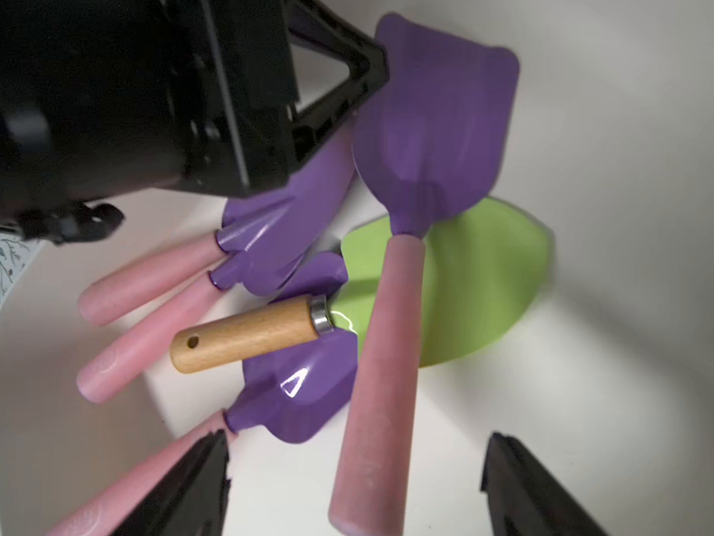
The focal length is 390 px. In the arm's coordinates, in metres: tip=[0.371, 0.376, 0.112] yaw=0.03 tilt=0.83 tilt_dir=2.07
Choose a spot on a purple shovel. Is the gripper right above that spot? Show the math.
Purple shovel: pixel (385, 363)
Going straight down, the gripper lands at: (414, 429)
Error right in the picture: about -0.010 m
Error up in the picture: about 0.018 m
Picture right, in the arm's axes = (cos(yaw), sin(yaw)) = (cos(0.03), sin(0.03)) = (1.000, 0.030)
Picture up, in the arm's axes = (-sin(yaw), cos(yaw)) = (-0.030, 1.000)
Move = error right * picture right + error up * picture up = -0.010 * (1.000, 0.030) + 0.018 * (-0.030, 1.000) = (-0.011, 0.018) m
Target = tip + move = (0.371, 0.376) + (-0.011, 0.018) = (0.360, 0.394) m
Distance to move = sqrt((-0.011)^2 + 0.018^2) = 0.021 m
Lined up (within 0.02 m)? 0.021 >= 0.02, so no
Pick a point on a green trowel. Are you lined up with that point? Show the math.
Green trowel: pixel (478, 279)
Going straight down, the gripper lands at: (414, 429)
Error right in the picture: about 0.017 m
Error up in the picture: about 0.051 m
Picture right, in the arm's axes = (cos(yaw), sin(yaw)) = (cos(0.03), sin(0.03)) = (1.000, 0.030)
Picture up, in the arm's axes = (-sin(yaw), cos(yaw)) = (-0.030, 1.000)
Move = error right * picture right + error up * picture up = 0.017 * (1.000, 0.030) + 0.051 * (-0.030, 1.000) = (0.015, 0.052) m
Target = tip + move = (0.371, 0.376) + (0.015, 0.052) = (0.386, 0.428) m
Distance to move = sqrt(0.015^2 + 0.052^2) = 0.054 m
Lined up (within 0.02 m)? 0.054 >= 0.02, so no
